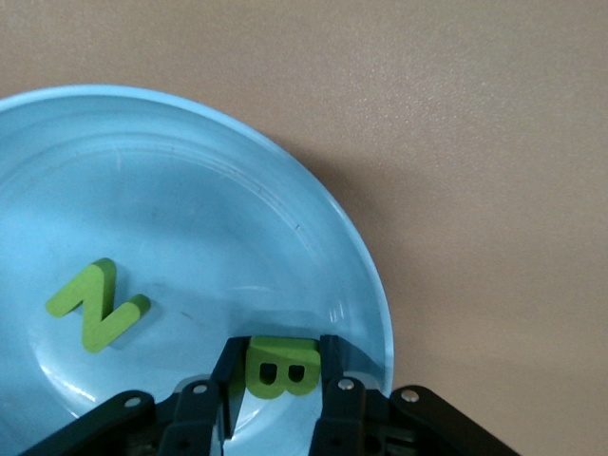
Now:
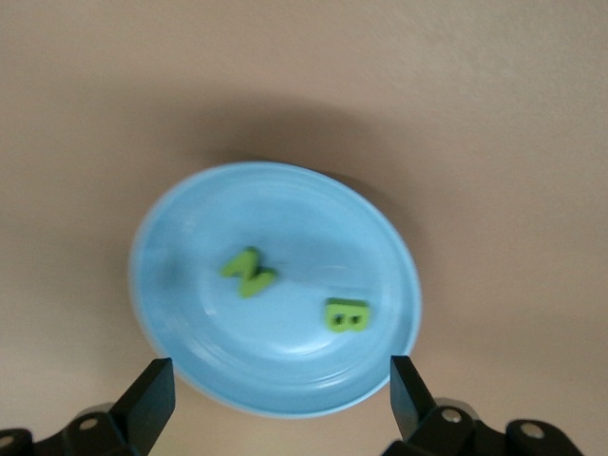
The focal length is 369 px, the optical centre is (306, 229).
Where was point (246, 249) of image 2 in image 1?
[91, 264]
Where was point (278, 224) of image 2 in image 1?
[147, 218]
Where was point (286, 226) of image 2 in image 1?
[160, 221]
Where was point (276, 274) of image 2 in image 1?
[148, 305]
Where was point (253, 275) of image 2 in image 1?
[105, 311]
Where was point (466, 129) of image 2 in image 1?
[453, 49]
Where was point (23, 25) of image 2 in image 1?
out of view
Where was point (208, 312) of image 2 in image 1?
[32, 379]
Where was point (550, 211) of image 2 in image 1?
[592, 187]
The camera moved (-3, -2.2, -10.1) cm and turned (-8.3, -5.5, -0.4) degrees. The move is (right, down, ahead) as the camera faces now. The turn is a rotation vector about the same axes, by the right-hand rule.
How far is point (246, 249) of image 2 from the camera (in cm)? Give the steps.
Same point in image 1: (91, 264)
Lens distortion: small
Corrected for the turn = (91, 264) rotated by (8.3, 5.5, 0.4) degrees = (137, 209)
Shift in x = 137 - 246 = -109 px
Pixels from centre = 137 - 306 = -169 px
Depth = (focal length · move right - pixels from centre · move ahead) / shift = (369 · (-3) - (-169) · (-10.1)) / (-109) = (-1107 - 1706.9) / (-109) = -2813.9 / (-109) = 25.8 cm
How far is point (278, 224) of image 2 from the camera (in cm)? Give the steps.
Same point in image 1: (147, 218)
Lens distortion: small
Corrected for the turn = (147, 218) rotated by (8.3, 5.5, 0.4) degrees = (186, 164)
Shift in x = 186 - 278 = -92 px
Pixels from centre = 186 - 306 = -120 px
Depth = (focal length · move right - pixels from centre · move ahead) / shift = (369 · (-3) - (-120) · (-10.1)) / (-92) = (-1107 - 1212) / (-92) = -2319 / (-92) = 25.2 cm
